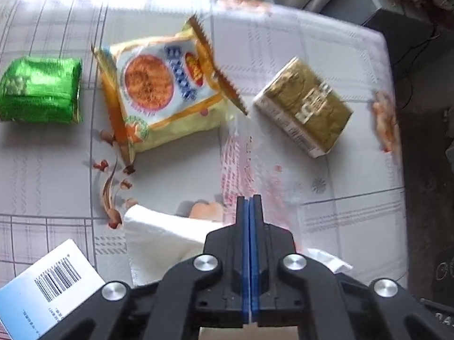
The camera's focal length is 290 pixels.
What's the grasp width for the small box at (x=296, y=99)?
My estimate is 7.7cm.
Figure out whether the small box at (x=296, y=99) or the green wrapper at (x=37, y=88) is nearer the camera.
It looks like the green wrapper is nearer.
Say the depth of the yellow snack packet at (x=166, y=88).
The yellow snack packet at (x=166, y=88) sits about 21.1cm away.
